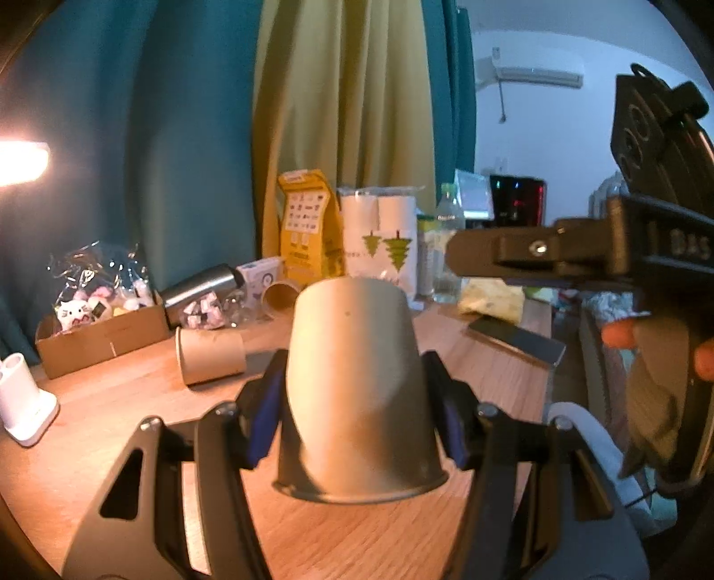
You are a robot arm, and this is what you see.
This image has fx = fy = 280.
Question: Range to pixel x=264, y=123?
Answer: about 495 mm

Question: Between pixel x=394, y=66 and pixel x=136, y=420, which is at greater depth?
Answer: pixel x=394, y=66

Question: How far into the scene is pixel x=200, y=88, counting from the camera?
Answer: about 345 mm

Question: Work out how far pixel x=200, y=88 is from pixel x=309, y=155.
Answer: about 328 mm

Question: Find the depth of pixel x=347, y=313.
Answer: about 98 mm

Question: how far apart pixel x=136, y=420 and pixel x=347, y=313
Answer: about 291 mm

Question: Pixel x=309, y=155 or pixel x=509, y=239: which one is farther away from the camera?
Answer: pixel x=309, y=155

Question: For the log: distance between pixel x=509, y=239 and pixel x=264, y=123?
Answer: about 593 mm

